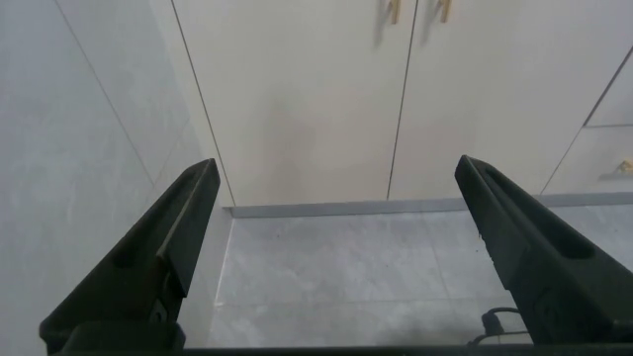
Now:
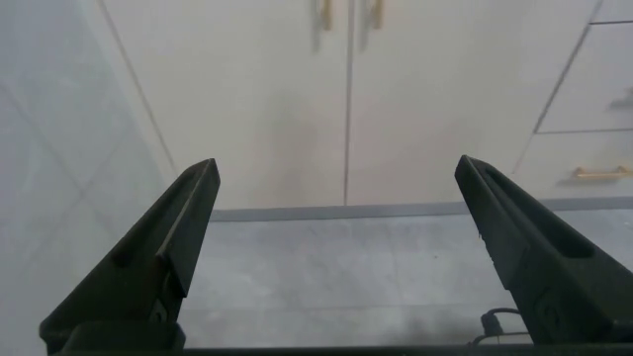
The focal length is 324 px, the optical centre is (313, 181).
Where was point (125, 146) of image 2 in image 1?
[180, 140]
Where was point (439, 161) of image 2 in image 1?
[486, 156]
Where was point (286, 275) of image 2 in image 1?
[329, 270]
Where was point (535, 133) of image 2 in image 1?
[584, 126]
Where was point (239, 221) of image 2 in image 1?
[277, 216]
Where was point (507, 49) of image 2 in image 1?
[567, 43]
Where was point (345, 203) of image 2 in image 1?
[387, 198]
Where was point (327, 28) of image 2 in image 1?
[394, 21]
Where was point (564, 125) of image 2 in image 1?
[614, 118]
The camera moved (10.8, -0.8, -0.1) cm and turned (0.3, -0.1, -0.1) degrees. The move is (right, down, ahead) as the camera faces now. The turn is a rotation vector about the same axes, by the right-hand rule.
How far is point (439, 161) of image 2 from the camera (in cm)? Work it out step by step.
Match in image 1: (486, 156)
Lens distortion: small
Without the rotation = (486, 156) rotated by (-0.3, 0.1, 0.1) degrees = (487, 158)
Shift in x = 487 - 439 = 48 px
Pixels from centre = 487 - 313 = 174 px
Depth = (focal length * move right - pixels from centre * move ahead) / shift = (324 * 10.8 - 174 * (-0.1)) / 48 = (3499.2 - (-17.4)) / 48 = 3516.6 / 48 = 73.3 cm
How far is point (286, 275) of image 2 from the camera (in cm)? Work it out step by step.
Match in image 1: (329, 270)
Lens distortion: small
Without the rotation = (329, 270) rotated by (-0.3, 0.1, 0.1) degrees = (329, 272)
Shift in x = 329 - 286 = 43 px
Pixels from centre = 329 - 313 = 16 px
Depth = (focal length * move right - pixels from centre * move ahead) / shift = (324 * 10.8 - 16 * (-0.1)) / 43 = (3499.2 - (-1.6)) / 43 = 3500.8 / 43 = 81.4 cm
